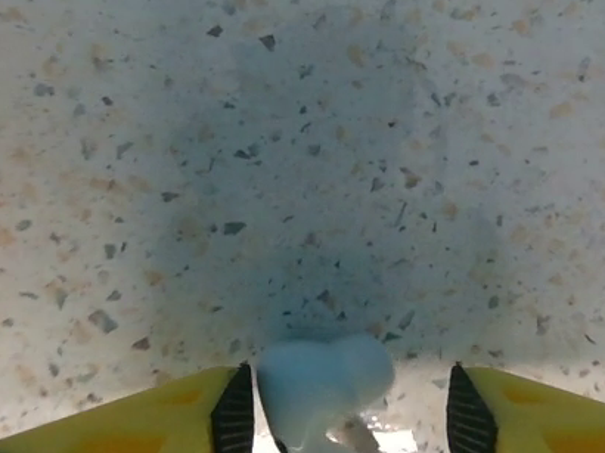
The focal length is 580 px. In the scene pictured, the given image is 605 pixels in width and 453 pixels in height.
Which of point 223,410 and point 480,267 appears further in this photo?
point 480,267

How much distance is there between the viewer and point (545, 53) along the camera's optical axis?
0.090 m

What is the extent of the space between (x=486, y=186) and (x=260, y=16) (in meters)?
0.046

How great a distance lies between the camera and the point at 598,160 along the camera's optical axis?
3.69 inches

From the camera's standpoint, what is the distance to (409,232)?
0.098 meters

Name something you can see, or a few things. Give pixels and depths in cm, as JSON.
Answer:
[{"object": "tabletop", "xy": [382, 45], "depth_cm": 9.1}, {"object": "speckled worktop", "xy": [459, 45], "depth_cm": 9.0}, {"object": "tiny white bean-shaped earbud", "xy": [317, 402], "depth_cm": 9.0}]

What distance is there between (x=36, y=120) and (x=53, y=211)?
0.60 inches

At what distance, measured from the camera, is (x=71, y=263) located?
101mm

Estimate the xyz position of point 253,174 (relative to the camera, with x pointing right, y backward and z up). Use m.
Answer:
(-0.008, -0.096, 0.009)

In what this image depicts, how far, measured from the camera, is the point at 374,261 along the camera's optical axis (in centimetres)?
9.9

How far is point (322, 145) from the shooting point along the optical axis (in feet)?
0.311

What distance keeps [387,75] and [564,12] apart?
3.0 cm

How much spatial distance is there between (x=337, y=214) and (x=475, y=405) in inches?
1.46

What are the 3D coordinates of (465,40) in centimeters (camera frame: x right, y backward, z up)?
(2.6, -9.0, 3.0)

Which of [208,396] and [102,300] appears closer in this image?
[208,396]

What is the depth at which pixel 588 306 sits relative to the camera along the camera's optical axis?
10.0 centimetres

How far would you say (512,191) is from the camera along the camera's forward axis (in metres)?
0.095
